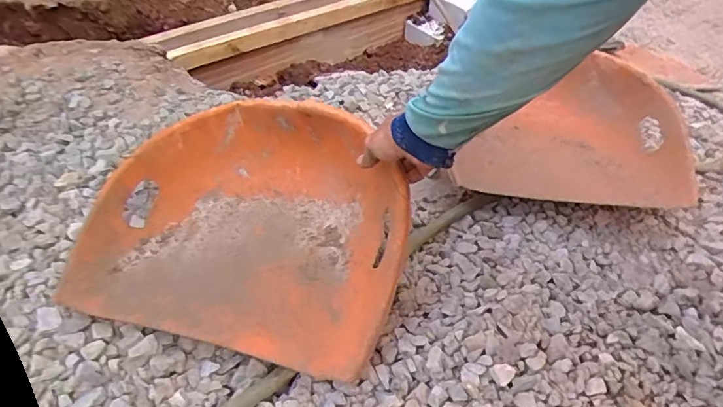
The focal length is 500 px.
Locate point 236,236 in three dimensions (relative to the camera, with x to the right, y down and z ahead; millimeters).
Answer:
(-180, 47, 723)

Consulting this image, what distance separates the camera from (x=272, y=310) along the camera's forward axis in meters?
0.60

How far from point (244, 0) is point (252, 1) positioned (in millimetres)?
32

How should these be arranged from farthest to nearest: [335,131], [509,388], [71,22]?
[71,22], [335,131], [509,388]

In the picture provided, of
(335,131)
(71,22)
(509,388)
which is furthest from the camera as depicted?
(71,22)

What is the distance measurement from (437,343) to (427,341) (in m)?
0.01

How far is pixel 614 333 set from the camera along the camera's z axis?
61.4 centimetres

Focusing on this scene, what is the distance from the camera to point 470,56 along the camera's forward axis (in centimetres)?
40.7

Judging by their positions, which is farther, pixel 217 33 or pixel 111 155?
pixel 217 33

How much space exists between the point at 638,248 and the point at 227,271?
0.64 metres

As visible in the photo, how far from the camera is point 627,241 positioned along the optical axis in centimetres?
81.8

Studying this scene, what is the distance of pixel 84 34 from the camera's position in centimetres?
166.1

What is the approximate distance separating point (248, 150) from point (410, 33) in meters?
1.49

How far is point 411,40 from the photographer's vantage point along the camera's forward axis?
208.4cm

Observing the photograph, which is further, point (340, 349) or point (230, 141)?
point (230, 141)

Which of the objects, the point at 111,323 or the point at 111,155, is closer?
the point at 111,323

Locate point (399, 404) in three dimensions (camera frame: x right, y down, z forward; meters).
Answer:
(0.041, 0.215, 0.541)

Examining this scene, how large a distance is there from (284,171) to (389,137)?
0.28 meters

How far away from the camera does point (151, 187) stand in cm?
77.9

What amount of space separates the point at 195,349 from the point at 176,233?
0.19 metres

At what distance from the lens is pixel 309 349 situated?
0.55m

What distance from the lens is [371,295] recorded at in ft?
1.97

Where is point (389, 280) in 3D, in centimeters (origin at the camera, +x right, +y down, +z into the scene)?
(3.3, 9.0, 58.9)
